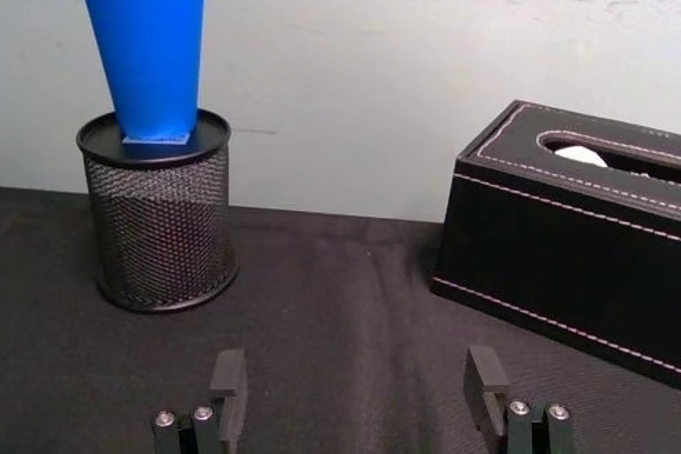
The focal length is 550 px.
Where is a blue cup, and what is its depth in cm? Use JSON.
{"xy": [146, 17], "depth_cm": 26.1}
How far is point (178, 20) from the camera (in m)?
0.269
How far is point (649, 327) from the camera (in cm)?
28.0
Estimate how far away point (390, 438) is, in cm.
25.2
